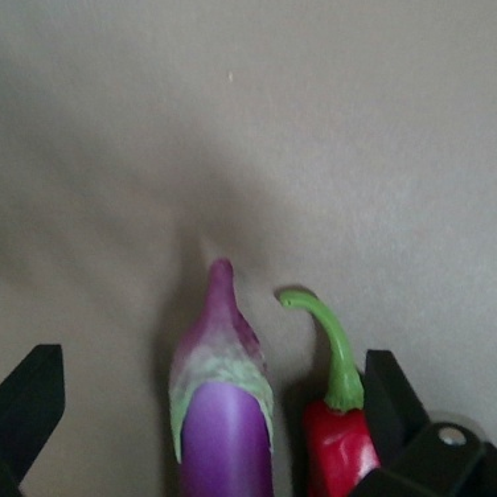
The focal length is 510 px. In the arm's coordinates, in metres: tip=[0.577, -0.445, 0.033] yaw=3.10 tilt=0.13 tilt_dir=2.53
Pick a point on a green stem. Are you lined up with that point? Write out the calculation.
Green stem: at (344, 397)
Going straight down, the gripper lands at: (215, 379)
Offset right in the picture ≈ 0.049 m
Offset up in the picture ≈ -0.021 m
Picture right, in the arm's axes = (cos(yaw), sin(yaw)) = (cos(3.10), sin(3.10)) = (-0.999, 0.042)
Picture up, in the arm's axes = (-sin(yaw), cos(yaw)) = (-0.042, -0.999)
Move = offset right × picture right + offset up × picture up = 0.049 × (-0.999, 0.042) + (-0.021) × (-0.042, -0.999) = (-0.048, 0.023) m
Target = tip + move = (0.577, -0.445) + (-0.048, 0.023) = (0.529, -0.422) m
Distance to move = √((-0.048)² + 0.023²) = 0.053 m
Lined up (within 0.02 m)? 0.053 ≥ 0.02, so no
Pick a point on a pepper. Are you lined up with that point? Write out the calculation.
Pepper: at (341, 451)
Going straight down, the gripper lands at: (215, 379)
Offset right in the picture ≈ 0.045 m
Offset up in the picture ≈ -0.036 m
Picture right, in the arm's axes = (cos(yaw), sin(yaw)) = (cos(3.10), sin(3.10)) = (-0.999, 0.042)
Picture up, in the arm's axes = (-sin(yaw), cos(yaw)) = (-0.042, -0.999)
Move = offset right × picture right + offset up × picture up = 0.045 × (-0.999, 0.042) + (-0.036) × (-0.042, -0.999) = (-0.043, 0.038) m
Target = tip + move = (0.577, -0.445) + (-0.043, 0.038) = (0.534, -0.407) m
Distance to move = √((-0.043)² + 0.038²) = 0.057 m
Lined up (within 0.02 m)? 0.057 ≥ 0.02, so no
